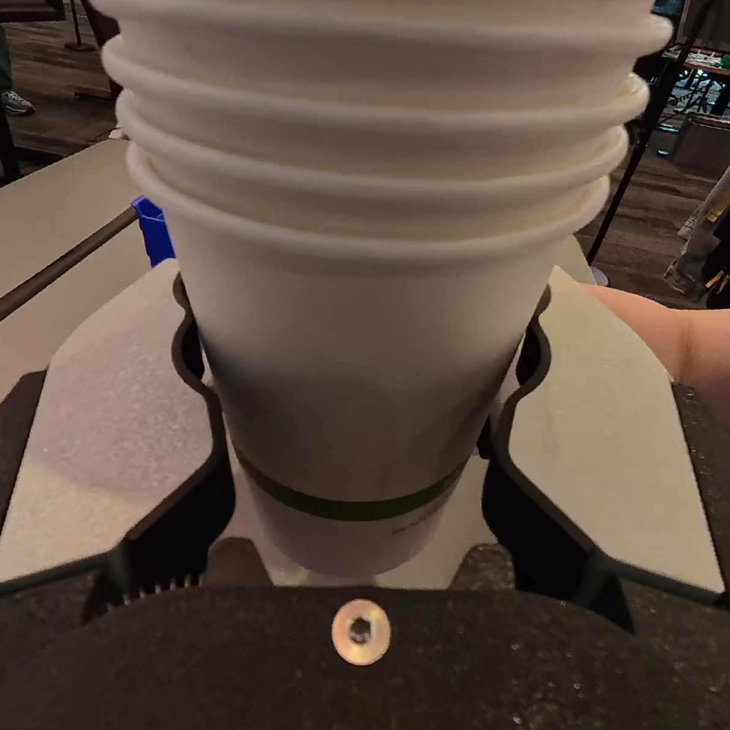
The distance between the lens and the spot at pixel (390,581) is 12.2 inches.
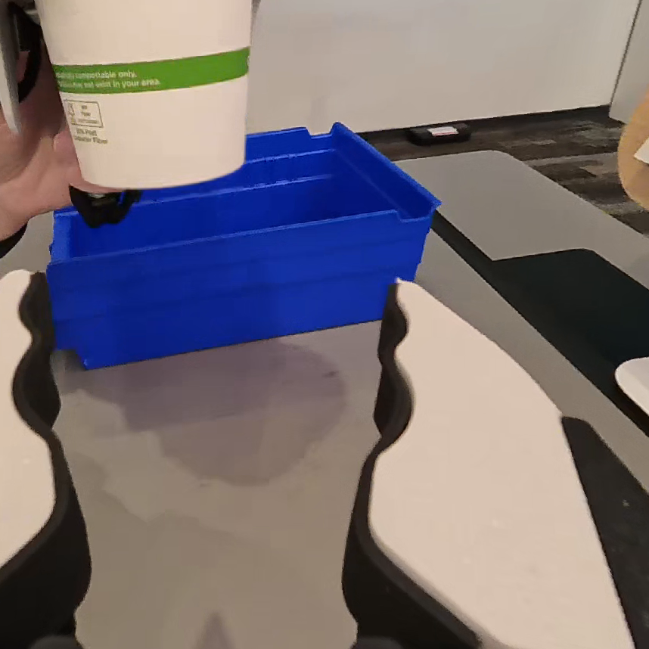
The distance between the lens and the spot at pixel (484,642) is 2.5 inches.
